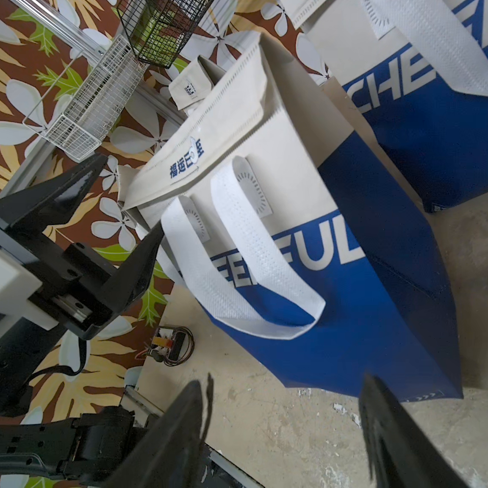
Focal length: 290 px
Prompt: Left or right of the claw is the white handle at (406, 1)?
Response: right

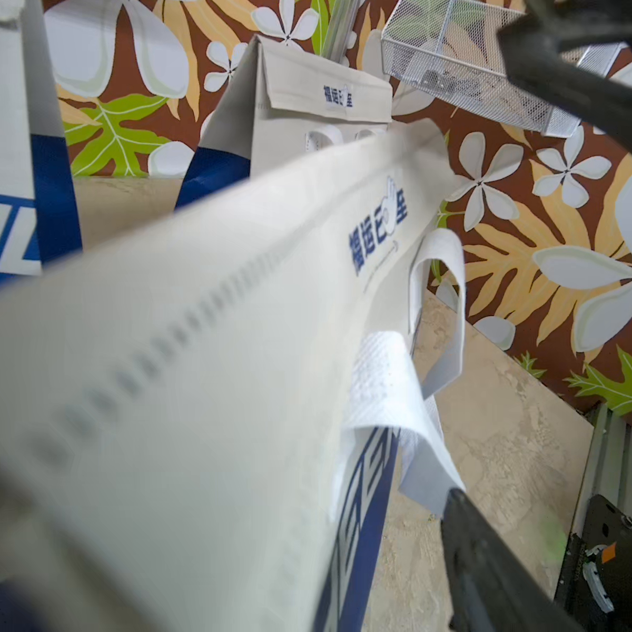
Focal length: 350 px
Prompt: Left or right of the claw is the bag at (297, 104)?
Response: left

